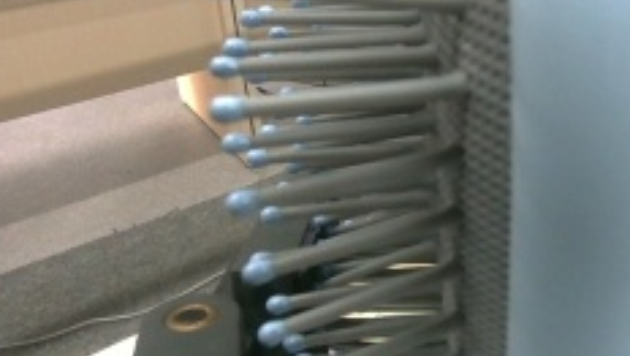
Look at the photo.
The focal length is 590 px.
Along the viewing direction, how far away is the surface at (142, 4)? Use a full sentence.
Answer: The z-distance from the camera to the surface at (142, 4) is 146 centimetres.
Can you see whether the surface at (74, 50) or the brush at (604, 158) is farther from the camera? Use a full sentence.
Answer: Between the surface at (74, 50) and the brush at (604, 158), the more distant from the lens is the surface at (74, 50).
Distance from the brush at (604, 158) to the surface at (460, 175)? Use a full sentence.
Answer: distance from the surface at (460, 175) to the brush at (604, 158) is roughly 2 centimetres
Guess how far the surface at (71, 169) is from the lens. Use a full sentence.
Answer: The surface at (71, 169) appears at a camera distance of 189 centimetres.
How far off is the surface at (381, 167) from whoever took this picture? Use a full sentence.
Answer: Looking through the camera, the surface at (381, 167) is about 7 centimetres away.
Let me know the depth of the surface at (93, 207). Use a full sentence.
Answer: In this image, the depth of the surface at (93, 207) is roughly 170 centimetres.
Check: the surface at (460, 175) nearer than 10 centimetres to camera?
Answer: Yes
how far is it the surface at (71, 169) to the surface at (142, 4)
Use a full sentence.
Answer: A straight line from the surface at (71, 169) to the surface at (142, 4) would be 66 centimetres long.
